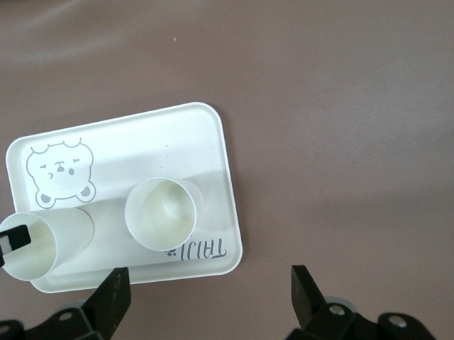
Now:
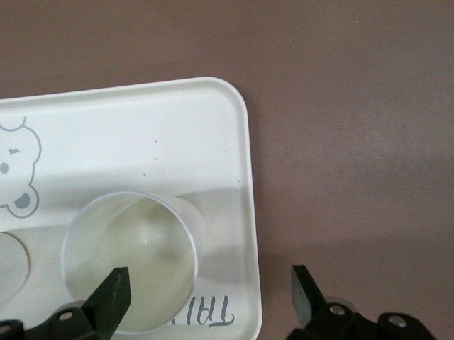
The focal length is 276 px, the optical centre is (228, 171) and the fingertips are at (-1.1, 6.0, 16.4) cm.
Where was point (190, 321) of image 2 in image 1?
[199, 256]
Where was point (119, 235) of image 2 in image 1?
[152, 205]
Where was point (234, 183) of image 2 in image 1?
[218, 167]
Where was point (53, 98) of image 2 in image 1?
[97, 124]
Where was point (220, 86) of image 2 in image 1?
[203, 107]
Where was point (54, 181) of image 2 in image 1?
[104, 176]
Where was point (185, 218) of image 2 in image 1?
[190, 192]
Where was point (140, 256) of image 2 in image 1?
[164, 217]
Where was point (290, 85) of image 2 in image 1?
[248, 101]
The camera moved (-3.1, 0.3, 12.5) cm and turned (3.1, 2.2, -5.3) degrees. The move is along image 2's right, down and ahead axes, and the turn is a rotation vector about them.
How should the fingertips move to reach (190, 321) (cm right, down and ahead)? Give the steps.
In image 1: (199, 256)
Lens distortion: small
Corrected for the turn = (199, 256) rotated by (-3.1, -2.2, 5.3) degrees = (179, 269)
Parallax in y = 269 - 321 = -52 px
Pixels from centre = 269 - 171 = 98 px
Depth = (focal length * move down - pixels from centre * move ahead) / parallax = (276 * 0.3 - 98 * 12.5) / (-52) = (82.8 - 1225) / (-52) = -1142.2 / (-52) = 22.0 cm
Right of the camera: about -3.1 cm
Down from the camera: about 12.2 cm
Offset = (right, down, depth) - fingertips = (-3.1, 12.2, 22.0) - (-1.1, 6.0, 16.4) = (-2.0, 6.2, 5.6) cm
Would closing now pinch that exact spot? no
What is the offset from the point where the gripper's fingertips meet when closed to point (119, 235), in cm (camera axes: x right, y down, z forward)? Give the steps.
In image 1: (152, 205)
Lens distortion: small
Corrected for the turn = (152, 205) rotated by (-3.1, -2.2, 5.3) degrees = (136, 213)
Parallax in y = 213 - 235 = -22 px
Pixels from centre = 213 - 171 = 42 px
Depth = (focal length * move down - pixels from centre * move ahead) / parallax = (276 * 0.3 - 42 * 12.5) / (-22) = (82.8 - 525) / (-22) = -442.2 / (-22) = 20.1 cm
Right of the camera = (x - centre x) * depth / focal length = (119 - 228) * 20.1 / 276 = -7.9 cm
Down from the camera = (y - centre y) * depth / focal length = (235 - 171) * 20.1 / 276 = 4.7 cm
Offset = (right, down, depth) - fingertips = (-7.9, 4.7, 20.1) - (-1.1, 6.0, 16.4) = (-6.8, -1.3, 3.7) cm
Would closing now pinch that exact spot? no
